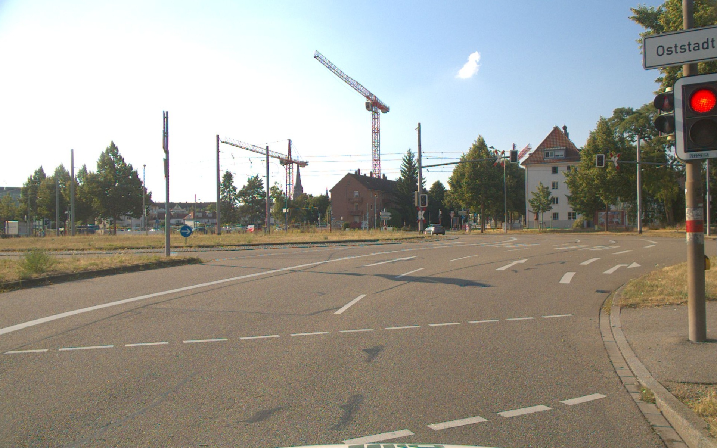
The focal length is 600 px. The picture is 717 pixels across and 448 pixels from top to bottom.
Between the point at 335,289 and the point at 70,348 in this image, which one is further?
the point at 335,289

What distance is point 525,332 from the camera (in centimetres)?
830

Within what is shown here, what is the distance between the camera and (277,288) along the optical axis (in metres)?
13.7

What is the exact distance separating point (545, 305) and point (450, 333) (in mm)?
3326

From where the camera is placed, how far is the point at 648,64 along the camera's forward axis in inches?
303

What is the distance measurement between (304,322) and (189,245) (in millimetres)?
23224

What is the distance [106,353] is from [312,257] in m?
16.8

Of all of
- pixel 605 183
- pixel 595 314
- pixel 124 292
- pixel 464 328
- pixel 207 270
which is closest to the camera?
pixel 464 328

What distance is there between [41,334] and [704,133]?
16087 mm

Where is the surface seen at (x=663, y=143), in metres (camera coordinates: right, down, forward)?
(30.52, -7.45, 61.61)

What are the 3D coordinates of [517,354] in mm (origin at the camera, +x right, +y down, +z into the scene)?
(1775, 1478, 7001)

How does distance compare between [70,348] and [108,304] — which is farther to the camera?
[108,304]

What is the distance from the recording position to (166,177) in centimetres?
2139

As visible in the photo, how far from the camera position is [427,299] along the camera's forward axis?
462 inches

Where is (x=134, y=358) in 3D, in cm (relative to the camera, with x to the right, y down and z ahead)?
(-255, 147, 669)

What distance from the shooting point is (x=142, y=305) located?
1086 centimetres

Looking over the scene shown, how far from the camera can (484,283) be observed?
14.8m

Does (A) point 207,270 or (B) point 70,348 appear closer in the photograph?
(B) point 70,348

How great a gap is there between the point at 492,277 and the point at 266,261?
352 inches

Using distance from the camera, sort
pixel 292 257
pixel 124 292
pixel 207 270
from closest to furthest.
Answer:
pixel 124 292, pixel 207 270, pixel 292 257

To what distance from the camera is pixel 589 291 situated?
1303 cm

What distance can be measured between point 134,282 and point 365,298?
253 inches

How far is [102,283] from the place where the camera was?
577 inches
